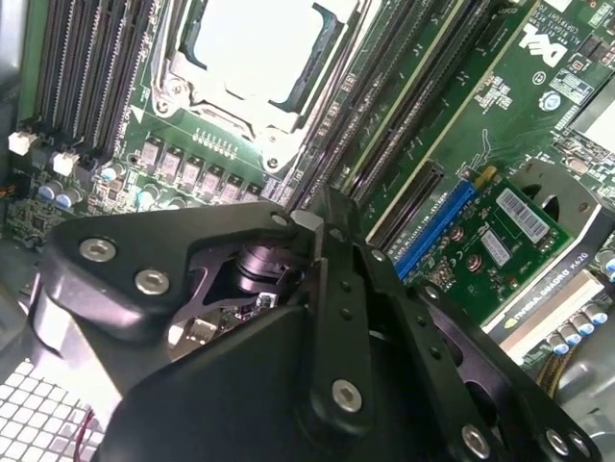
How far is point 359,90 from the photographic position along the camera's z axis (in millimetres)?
163

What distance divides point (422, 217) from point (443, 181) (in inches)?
0.82

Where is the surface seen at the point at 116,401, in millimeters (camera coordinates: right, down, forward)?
(-30, 28, 61)

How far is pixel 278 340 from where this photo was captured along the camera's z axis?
3.09 inches

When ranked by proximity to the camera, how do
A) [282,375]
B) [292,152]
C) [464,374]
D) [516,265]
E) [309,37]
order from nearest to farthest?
[282,375] < [464,374] < [516,265] < [309,37] < [292,152]

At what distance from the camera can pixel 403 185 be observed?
0.549 ft

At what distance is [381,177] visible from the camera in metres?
0.183

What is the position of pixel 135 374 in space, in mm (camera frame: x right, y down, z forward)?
(-29, 25, 64)

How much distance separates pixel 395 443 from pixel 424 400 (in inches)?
0.44

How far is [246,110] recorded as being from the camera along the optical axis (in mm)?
167

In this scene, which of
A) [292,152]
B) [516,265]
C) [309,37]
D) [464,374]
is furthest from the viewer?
[292,152]

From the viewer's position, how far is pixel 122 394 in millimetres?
60

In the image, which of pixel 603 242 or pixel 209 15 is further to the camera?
pixel 209 15

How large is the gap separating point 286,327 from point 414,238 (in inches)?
5.21

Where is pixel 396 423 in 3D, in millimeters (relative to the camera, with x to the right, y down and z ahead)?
(17, 37, 71)

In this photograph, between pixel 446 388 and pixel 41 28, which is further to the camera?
pixel 41 28

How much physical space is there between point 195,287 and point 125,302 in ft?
0.111

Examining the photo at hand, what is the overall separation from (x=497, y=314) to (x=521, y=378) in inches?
1.42

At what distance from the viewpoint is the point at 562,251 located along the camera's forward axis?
0.390ft

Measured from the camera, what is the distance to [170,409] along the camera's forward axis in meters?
0.056

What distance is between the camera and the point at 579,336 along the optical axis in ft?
0.701

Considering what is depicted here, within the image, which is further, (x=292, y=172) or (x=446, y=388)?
(x=292, y=172)

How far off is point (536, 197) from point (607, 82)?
0.066 m
